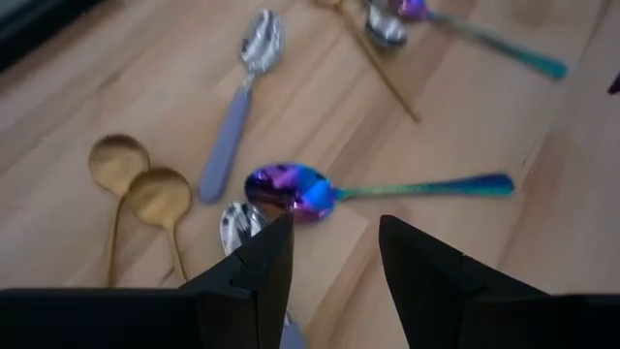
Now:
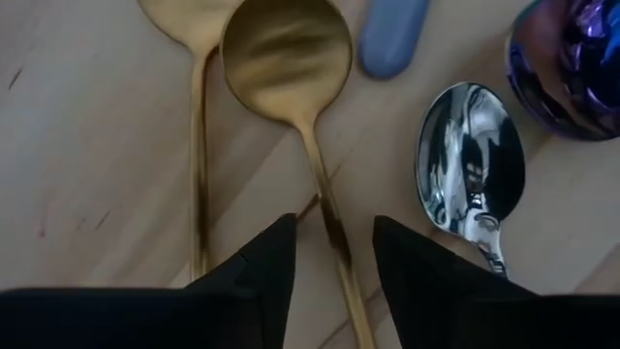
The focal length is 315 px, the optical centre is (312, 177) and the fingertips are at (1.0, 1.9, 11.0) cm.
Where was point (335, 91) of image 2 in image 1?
[185, 209]
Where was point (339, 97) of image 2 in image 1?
[187, 212]
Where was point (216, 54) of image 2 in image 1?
[126, 197]
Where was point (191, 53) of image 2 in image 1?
[114, 195]
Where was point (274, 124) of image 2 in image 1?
[154, 227]
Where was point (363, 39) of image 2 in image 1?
[200, 186]
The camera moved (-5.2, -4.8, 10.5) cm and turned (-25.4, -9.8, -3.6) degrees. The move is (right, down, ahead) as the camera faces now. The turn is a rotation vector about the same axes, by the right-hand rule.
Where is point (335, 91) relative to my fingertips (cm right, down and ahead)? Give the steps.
In image 1: (185, 209)
Lens distortion: small
Corrected for the turn = (185, 209) rotated by (25.4, 9.8, 3.6) degrees = (242, 60)
Disparity in x = 242 - 335 = -93 px
Pixels from centre = 242 - 312 = -70 px
Depth = (focal length · move right - pixels from centre · move ahead) / disparity = (315 · (-5.2) - (-70) · 10.5) / (-93) = (-1638 - (-735)) / (-93) = -903 / (-93) = 9.7 cm
Right of the camera = (x - centre x) · depth / focal length = (335 - 312) · 9.7 / 315 = 0.7 cm
Down from the camera = (y - centre y) · depth / focal length = (91 - 177) · 9.7 / 315 = -2.6 cm
From the fingertips = (right, down, depth) - fingertips = (0.7, -2.6, 9.7) - (1.0, 1.9, 11.0) = (-0.3, -4.5, -1.3) cm
If I closed now, would that point be between the fingertips? no
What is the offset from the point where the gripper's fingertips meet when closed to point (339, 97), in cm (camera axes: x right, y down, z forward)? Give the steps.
In image 1: (187, 212)
Lens distortion: small
Corrected for the turn = (187, 212) rotated by (25.4, 9.8, 3.6) degrees = (244, 63)
Disparity in x = 244 - 339 = -95 px
Pixels from centre = 244 - 312 = -68 px
Depth = (focal length · move right - pixels from centre · move ahead) / disparity = (315 · (-5.2) - (-68) · 10.5) / (-95) = (-1638 - (-714)) / (-95) = -924 / (-95) = 9.7 cm
Right of the camera = (x - centre x) · depth / focal length = (339 - 312) · 9.7 / 315 = 0.8 cm
Down from the camera = (y - centre y) · depth / focal length = (97 - 177) · 9.7 / 315 = -2.5 cm
From the fingertips = (right, down, depth) - fingertips = (0.8, -2.5, 9.7) - (1.0, 1.9, 11.0) = (-0.2, -4.4, -1.3) cm
If I closed now, would that point be between the fingertips? no
